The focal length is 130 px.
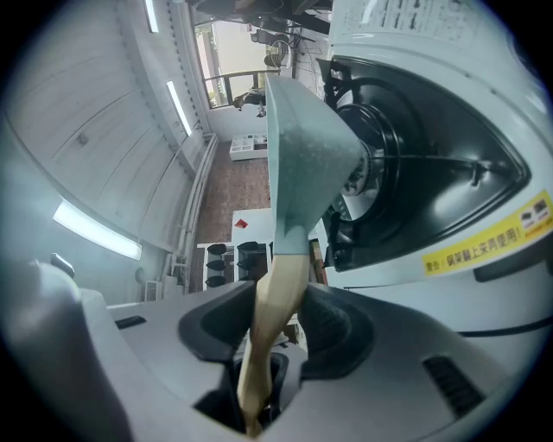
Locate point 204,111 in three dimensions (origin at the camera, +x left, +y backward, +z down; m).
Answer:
(2.126, -2.903, -3.176)

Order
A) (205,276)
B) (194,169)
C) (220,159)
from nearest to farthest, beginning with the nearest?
(205,276) < (194,169) < (220,159)

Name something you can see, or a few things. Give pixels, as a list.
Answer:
- handle [277,293]
- pan [308,148]

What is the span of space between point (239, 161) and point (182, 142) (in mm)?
1536

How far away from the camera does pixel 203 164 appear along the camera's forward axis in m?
2.836

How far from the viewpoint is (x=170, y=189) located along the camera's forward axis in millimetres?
2163

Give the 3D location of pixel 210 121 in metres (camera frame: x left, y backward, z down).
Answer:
(2.040, -3.214, -3.033)

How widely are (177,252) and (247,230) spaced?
4.303 ft

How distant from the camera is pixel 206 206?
9.008ft

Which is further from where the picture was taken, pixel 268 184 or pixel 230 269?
pixel 268 184

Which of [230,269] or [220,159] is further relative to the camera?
[220,159]

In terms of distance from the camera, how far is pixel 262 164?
10.882ft

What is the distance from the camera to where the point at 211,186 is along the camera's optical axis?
301.2 cm

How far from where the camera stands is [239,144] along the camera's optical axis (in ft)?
10.762

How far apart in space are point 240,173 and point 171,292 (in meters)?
2.920

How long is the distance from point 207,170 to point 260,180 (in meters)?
1.480

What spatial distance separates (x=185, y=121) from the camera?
6.332 ft

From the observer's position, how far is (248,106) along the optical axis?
119.38 inches
